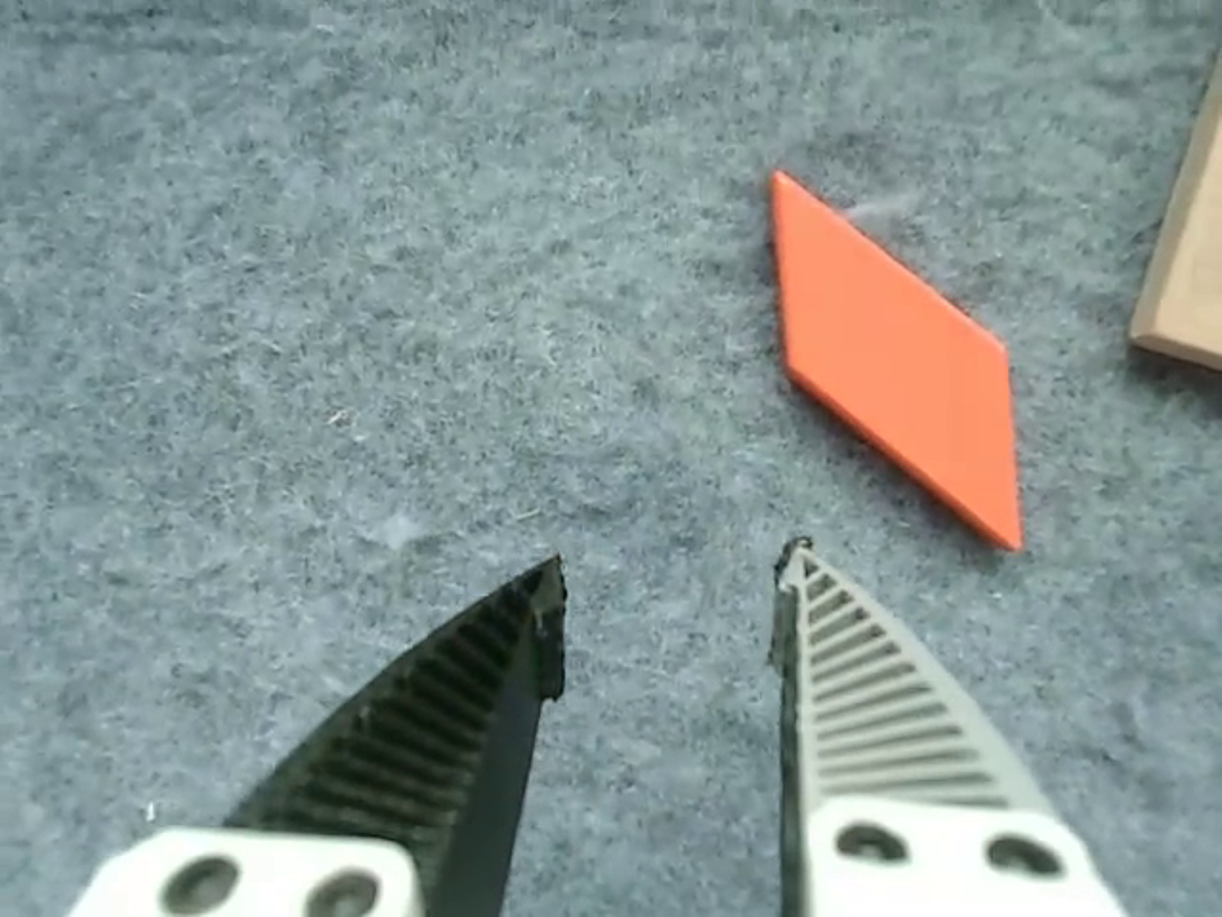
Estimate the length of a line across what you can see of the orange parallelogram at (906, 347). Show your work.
Physical size ≈ 2.6 cm
Opposite edges: (846, 423), (946, 298)
Size in the image = √((946 − 846)² + (423 − 298)²) = 160 px
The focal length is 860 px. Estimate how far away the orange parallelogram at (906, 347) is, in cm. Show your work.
Distance = focal length × physical size / size in the image = 860 × 2.6 / 160 = 14.0 cm
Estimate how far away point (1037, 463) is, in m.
0.150
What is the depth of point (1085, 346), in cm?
15.0
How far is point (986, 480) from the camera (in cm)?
14.2
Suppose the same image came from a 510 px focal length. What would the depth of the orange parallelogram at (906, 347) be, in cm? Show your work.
Distance = focal length × physical size / size in the image = 510 × 2.6 / 160 = 8.3 cm
